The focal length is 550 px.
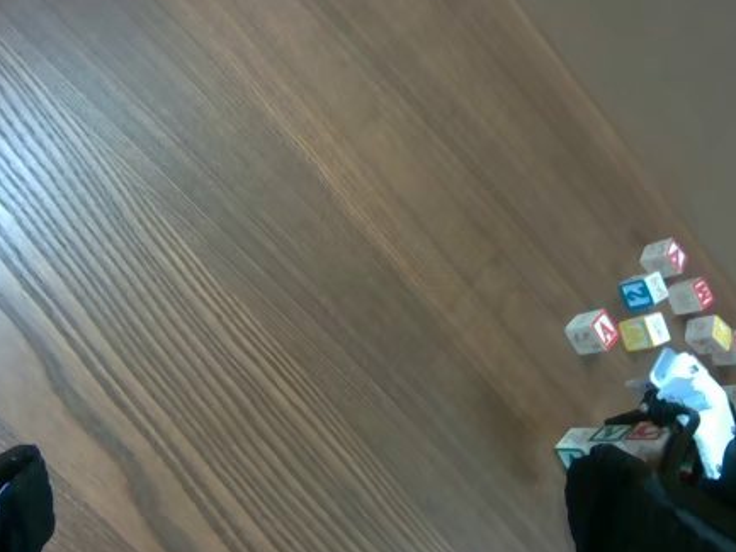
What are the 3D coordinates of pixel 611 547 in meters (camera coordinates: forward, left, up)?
(0.089, -0.038, -0.043)

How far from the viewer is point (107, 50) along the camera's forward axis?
0.37 meters

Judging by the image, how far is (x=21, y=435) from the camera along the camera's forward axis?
0.933ft

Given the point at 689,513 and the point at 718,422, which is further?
the point at 718,422

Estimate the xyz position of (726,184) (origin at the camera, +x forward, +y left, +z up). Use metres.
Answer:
(0.656, -0.403, 0.104)

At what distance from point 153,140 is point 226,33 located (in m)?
0.12

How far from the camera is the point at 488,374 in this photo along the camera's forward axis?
475 millimetres

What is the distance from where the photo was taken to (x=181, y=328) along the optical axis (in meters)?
0.35

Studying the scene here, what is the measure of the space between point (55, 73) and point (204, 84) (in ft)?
0.33

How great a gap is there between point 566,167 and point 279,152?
0.34m

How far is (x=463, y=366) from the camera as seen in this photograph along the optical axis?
463 mm

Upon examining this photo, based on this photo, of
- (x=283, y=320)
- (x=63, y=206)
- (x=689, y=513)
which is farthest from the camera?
(x=283, y=320)

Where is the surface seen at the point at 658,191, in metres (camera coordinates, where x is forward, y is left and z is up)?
(0.692, -0.347, 0.102)

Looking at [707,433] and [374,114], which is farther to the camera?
[374,114]

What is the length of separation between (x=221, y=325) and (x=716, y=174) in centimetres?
59.1

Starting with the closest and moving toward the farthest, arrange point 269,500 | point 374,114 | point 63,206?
point 63,206 < point 269,500 < point 374,114

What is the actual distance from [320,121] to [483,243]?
184 mm

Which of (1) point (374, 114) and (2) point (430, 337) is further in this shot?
(1) point (374, 114)

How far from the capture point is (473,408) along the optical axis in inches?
17.97

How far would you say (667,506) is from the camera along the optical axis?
76mm

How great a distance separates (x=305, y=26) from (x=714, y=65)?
0.42 meters

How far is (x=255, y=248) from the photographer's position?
1.275 feet

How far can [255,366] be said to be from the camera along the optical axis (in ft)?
1.20
